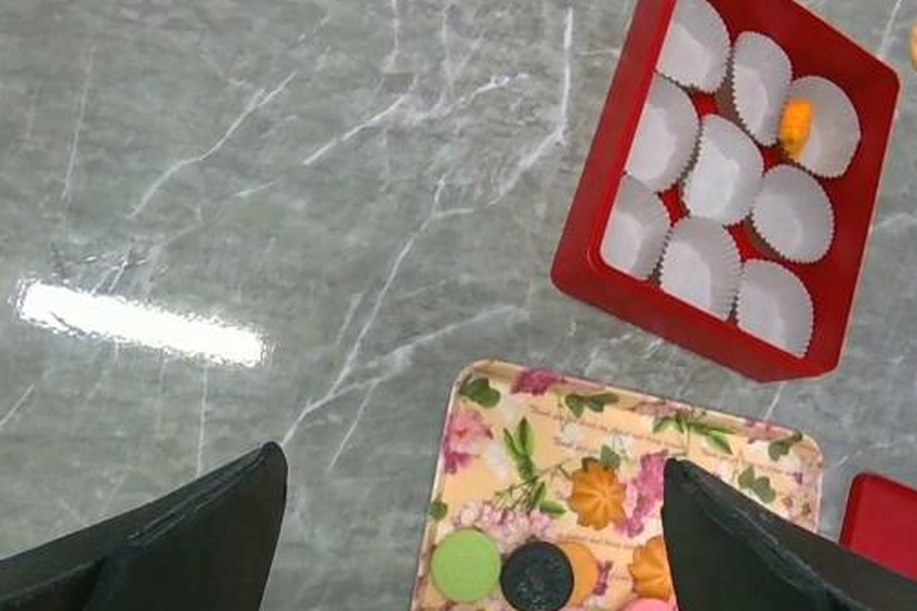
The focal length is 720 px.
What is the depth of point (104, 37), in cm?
39.7
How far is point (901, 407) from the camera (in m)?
0.590
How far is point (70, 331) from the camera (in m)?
0.380
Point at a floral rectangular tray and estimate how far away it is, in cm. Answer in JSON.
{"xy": [525, 427], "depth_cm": 46.4}
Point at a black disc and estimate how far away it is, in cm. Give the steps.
Pixel: (536, 580)
Edges: (501, 587), (570, 570)
Apparent size = sqrt((570 - 501)^2 + (587 - 570)^2) = 71 px
Real size: about 4.4 cm
Distance from the camera = focal length * real size / apparent size = 720 * 4.4 / 71 = 44.6 cm
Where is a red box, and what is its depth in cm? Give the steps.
Pixel: (748, 2)
Edges: (684, 347), (796, 1)
Apparent size = sqrt((796 - 684)^2 + (347 - 1)^2) = 364 px
Real size: about 25.8 cm
Distance from the camera = focal length * real size / apparent size = 720 * 25.8 / 364 = 51.0 cm
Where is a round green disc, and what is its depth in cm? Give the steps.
Pixel: (463, 562)
Edges: (440, 591), (491, 540)
Apparent size = sqrt((491 - 440)^2 + (591 - 540)^2) = 72 px
Real size: about 4.4 cm
Distance from the camera = focal length * real size / apparent size = 720 * 4.4 / 72 = 44.0 cm
